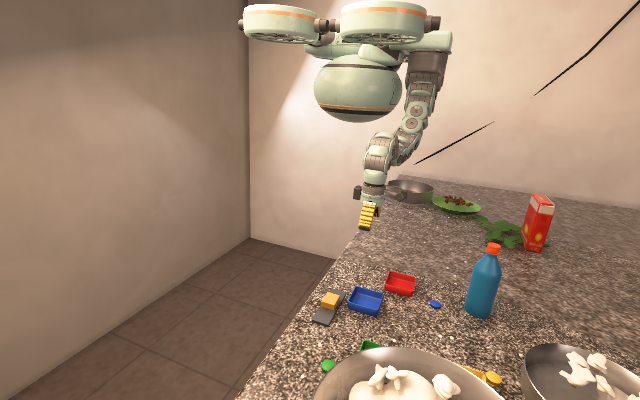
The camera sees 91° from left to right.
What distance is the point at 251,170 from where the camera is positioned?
10.038 feet

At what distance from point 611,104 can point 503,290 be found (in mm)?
1701

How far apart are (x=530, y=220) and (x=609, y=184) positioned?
120.3 centimetres

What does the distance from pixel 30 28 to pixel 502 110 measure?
2.602 m

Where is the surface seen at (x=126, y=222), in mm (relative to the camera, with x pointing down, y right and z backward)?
(138, -1187, -1945)

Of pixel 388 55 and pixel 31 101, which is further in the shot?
pixel 31 101

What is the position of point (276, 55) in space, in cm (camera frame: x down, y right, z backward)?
(-120.3, -36.2, -264.0)

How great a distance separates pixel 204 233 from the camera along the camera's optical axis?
2640 mm

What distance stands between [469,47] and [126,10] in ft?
6.847

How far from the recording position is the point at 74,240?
5.503 ft

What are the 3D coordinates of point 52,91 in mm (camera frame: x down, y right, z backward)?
(-502, -1238, -1467)

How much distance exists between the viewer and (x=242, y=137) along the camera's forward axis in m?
2.893

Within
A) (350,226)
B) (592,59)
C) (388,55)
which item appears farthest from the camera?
(350,226)

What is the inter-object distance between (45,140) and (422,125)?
1.675m

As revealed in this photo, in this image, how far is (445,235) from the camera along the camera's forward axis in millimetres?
1455

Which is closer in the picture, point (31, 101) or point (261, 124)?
point (31, 101)

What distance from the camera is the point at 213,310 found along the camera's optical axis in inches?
86.97

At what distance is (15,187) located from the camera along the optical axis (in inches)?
55.22

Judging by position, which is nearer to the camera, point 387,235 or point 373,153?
point 373,153

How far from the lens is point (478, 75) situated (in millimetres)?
2147

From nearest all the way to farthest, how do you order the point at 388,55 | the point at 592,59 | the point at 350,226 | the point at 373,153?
the point at 373,153 < the point at 388,55 < the point at 592,59 < the point at 350,226

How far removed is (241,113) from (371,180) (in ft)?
7.285

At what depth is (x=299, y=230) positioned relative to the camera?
304.7 centimetres
